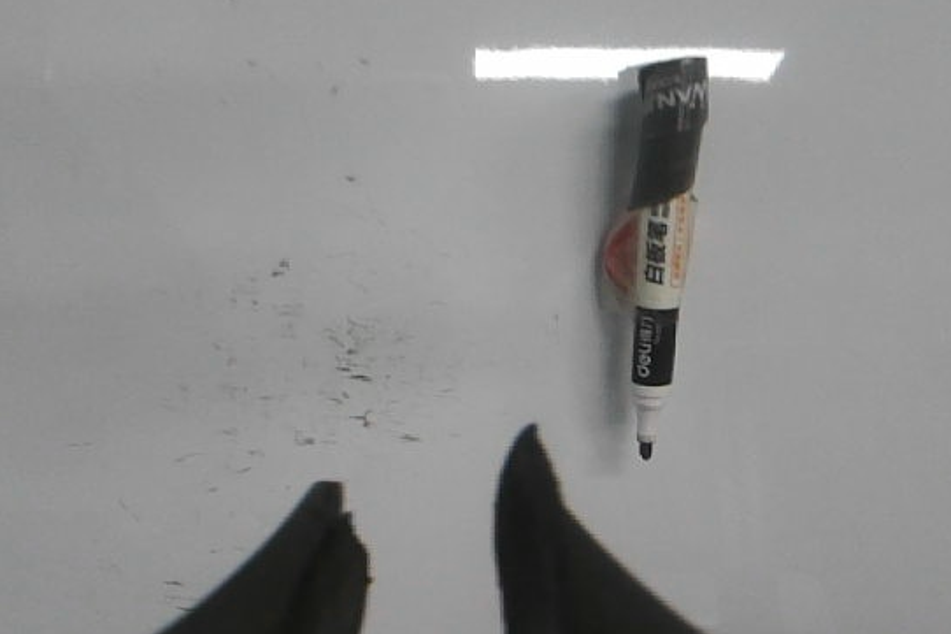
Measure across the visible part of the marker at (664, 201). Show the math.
True size ≈ 13.6 cm
Edges: (644, 459), (675, 60)
Size in pixels = sqrt((675 - 644)^2 + (459 - 60)^2) = 400 px
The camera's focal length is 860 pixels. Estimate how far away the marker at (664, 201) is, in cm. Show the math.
Depth = focal length * true size / size in pixels = 860 * 13.6 / 400 = 29.2 cm
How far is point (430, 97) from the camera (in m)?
0.29
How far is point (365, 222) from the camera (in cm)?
30.3
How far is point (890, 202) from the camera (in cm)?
30.4
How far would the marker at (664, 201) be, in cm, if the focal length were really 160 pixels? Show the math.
Depth = focal length * true size / size in pixels = 160 * 13.6 / 400 = 5.4 cm
